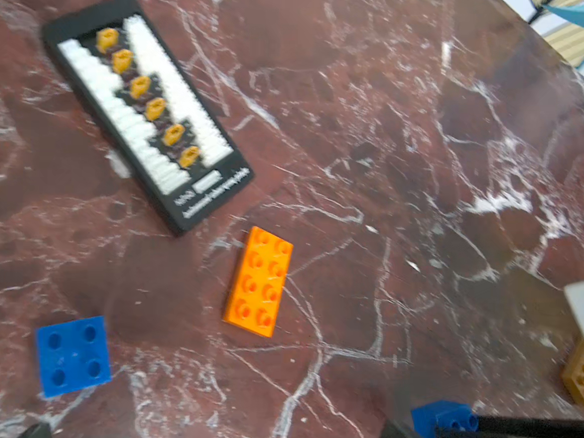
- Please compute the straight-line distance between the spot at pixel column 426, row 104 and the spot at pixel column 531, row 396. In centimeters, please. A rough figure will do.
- 28 centimeters.
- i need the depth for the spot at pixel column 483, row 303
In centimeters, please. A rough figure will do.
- 36 centimeters.
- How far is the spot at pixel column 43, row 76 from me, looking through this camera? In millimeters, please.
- 187 millimeters.
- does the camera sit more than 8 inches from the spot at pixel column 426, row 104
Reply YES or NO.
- YES.
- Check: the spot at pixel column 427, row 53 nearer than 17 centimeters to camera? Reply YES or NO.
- NO.
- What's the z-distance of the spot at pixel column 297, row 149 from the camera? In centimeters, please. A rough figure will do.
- 28 centimeters.
